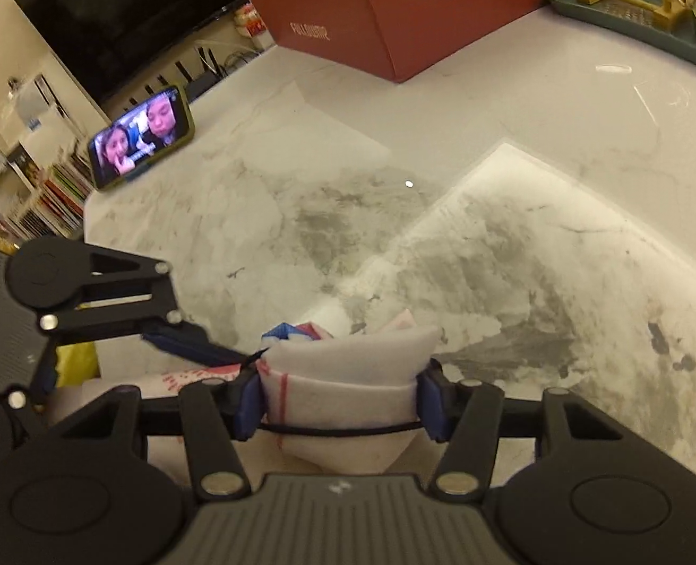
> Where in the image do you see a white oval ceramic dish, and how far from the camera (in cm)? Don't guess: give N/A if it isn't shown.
N/A
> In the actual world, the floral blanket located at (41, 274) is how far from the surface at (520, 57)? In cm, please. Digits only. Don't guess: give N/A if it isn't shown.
N/A
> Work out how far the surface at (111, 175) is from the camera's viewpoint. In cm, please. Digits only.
38.4
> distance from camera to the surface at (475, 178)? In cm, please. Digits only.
21.7
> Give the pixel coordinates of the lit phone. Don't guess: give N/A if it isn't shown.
(141, 144)
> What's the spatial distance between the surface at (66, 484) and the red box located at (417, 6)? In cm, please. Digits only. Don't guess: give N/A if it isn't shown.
33.9
